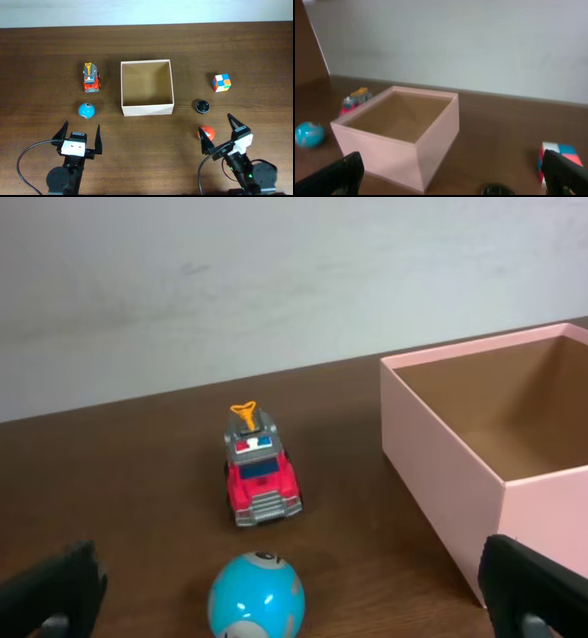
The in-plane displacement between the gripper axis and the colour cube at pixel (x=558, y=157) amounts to 5.0cm to the right and 1.4cm up.
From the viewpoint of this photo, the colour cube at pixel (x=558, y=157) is 7.8cm away.
